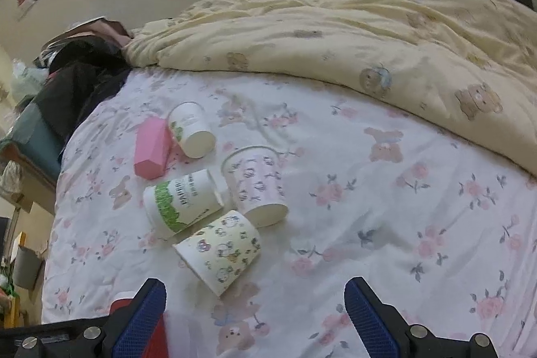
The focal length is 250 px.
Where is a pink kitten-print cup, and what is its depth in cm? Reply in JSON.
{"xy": [252, 170], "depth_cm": 25.6}
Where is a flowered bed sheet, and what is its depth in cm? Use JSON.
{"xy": [453, 235], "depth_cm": 19.0}
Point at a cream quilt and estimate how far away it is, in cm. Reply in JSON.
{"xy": [387, 27], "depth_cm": 33.1}
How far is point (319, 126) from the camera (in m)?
0.322
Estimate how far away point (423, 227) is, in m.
0.209
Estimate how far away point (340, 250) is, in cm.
23.7
